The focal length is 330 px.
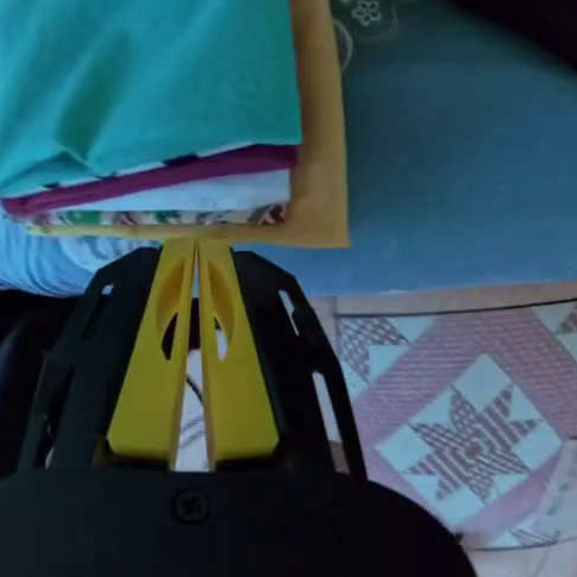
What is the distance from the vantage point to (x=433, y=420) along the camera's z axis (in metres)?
0.731

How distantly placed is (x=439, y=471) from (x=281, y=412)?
34.95 inches

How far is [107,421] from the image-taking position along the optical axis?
59 millimetres

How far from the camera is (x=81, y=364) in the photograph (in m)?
0.065

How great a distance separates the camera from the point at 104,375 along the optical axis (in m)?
0.065

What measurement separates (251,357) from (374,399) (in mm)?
762

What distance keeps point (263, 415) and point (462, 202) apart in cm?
13.7

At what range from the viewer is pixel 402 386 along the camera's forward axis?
0.742 meters

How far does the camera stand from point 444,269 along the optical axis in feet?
0.588

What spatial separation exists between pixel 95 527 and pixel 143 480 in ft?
0.037

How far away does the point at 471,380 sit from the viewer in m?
0.686

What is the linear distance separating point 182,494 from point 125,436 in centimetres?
1.9

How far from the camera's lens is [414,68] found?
14.0 centimetres

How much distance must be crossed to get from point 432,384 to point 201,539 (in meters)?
0.775

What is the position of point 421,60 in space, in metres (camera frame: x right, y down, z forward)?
(0.074, -0.107, 0.138)

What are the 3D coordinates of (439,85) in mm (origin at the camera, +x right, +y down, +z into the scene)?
(79, -92, 138)

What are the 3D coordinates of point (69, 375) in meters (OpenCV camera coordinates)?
(-0.048, 0.021, 0.063)

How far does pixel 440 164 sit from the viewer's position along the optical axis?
0.482 feet
